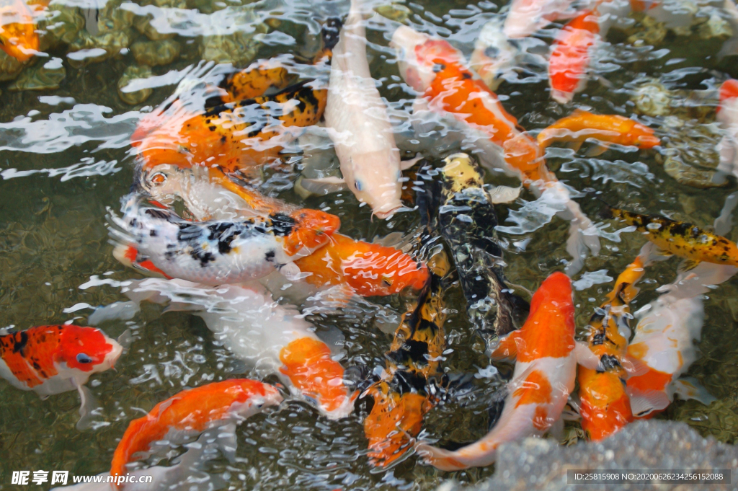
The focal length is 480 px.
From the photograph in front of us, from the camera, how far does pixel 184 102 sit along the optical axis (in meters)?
3.86

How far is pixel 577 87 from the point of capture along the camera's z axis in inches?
151

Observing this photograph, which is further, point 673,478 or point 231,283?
point 231,283

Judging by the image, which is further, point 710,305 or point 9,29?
point 9,29

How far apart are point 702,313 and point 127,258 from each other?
3836 mm

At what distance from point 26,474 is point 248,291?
1.61m

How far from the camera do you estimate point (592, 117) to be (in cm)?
365

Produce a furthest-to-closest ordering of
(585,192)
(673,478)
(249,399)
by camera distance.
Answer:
1. (585,192)
2. (249,399)
3. (673,478)

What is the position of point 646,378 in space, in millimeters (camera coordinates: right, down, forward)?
(1632, 785, 2834)

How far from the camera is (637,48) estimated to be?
13.3 feet

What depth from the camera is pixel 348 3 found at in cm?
416

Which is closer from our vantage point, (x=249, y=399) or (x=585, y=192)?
(x=249, y=399)

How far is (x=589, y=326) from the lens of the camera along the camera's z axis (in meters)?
3.02

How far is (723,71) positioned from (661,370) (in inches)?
106

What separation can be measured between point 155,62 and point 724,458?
4.70 metres

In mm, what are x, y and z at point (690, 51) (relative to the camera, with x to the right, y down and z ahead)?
(2682, -1619, 4020)

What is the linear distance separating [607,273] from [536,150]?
103 cm

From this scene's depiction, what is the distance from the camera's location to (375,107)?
373 centimetres

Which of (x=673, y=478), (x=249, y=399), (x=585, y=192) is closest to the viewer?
(x=673, y=478)

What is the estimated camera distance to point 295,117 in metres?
3.76

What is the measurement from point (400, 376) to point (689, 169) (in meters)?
2.67

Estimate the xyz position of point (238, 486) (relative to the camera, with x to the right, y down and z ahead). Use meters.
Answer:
(-0.71, 1.32, 2.64)

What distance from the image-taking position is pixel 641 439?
2061 millimetres
